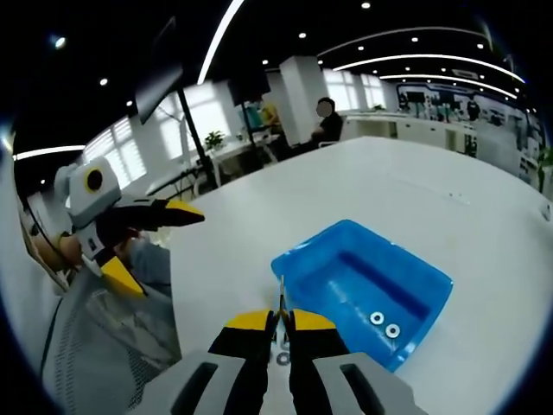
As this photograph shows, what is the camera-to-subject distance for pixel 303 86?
118.51 inches

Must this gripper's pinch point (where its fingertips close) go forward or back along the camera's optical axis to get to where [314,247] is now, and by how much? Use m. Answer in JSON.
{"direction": "forward", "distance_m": 0.097}

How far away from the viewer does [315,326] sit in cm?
8.0

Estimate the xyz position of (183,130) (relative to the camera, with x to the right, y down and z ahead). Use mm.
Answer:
(-484, -457, 753)

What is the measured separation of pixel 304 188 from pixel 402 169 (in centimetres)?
32.7

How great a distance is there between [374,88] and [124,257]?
7087 mm

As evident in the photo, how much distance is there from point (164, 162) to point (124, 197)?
4057 millimetres

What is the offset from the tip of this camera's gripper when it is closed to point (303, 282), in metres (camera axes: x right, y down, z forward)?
(0.028, 0.017, 0.101)

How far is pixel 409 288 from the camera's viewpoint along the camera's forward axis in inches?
6.20

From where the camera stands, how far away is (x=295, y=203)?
42.5 centimetres

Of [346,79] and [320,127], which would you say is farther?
[346,79]

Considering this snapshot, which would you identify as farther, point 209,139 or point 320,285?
point 209,139

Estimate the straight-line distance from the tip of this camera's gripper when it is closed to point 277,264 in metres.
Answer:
0.08

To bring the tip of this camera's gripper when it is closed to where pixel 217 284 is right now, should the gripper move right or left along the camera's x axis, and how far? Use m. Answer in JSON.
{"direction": "left", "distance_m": 0.101}

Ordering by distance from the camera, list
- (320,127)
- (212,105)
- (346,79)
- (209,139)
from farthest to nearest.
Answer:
(346,79) > (212,105) > (209,139) > (320,127)

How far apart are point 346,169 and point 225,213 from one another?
1.282ft

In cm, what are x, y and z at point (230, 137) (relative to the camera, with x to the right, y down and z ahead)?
(-110.9, -189.1, 374.0)

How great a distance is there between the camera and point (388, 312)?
158 millimetres

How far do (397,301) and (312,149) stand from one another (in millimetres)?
2114

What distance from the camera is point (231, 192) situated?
61.1 cm

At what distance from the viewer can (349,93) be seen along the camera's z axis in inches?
161.49

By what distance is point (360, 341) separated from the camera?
0.14 metres

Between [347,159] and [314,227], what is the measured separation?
43.8 cm

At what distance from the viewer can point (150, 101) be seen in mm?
589

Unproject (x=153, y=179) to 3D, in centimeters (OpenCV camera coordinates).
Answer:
(-279.3, -92.9, 328.8)

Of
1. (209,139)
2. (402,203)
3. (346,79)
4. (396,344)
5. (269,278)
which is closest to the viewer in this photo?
(396,344)
